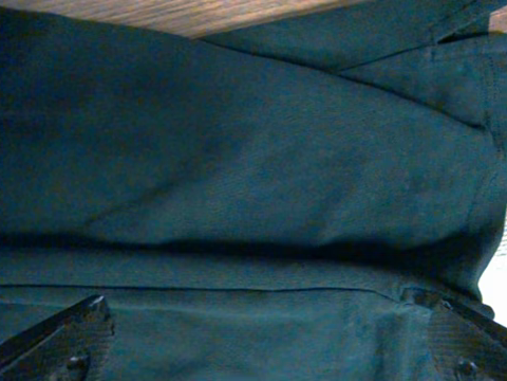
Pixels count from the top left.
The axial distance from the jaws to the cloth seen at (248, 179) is 11.9 centimeters.
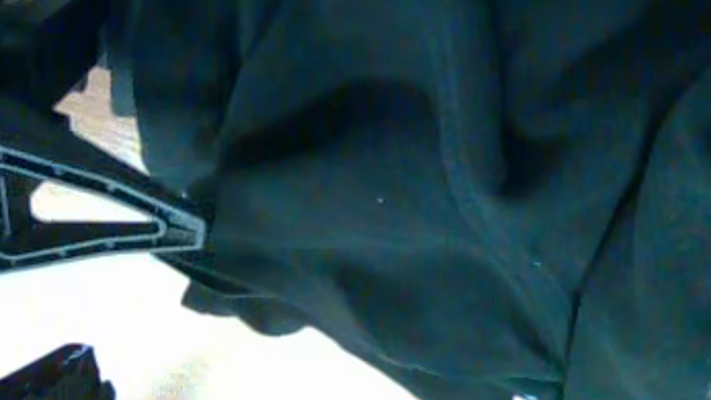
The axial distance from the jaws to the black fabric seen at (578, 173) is 7.5 centimeters.
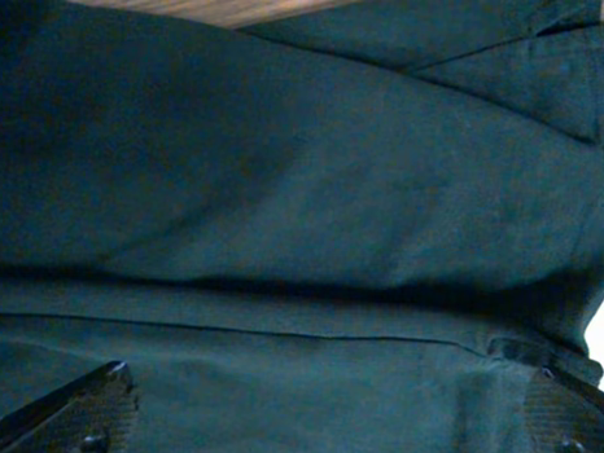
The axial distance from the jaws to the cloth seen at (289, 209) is 11.9 centimeters.
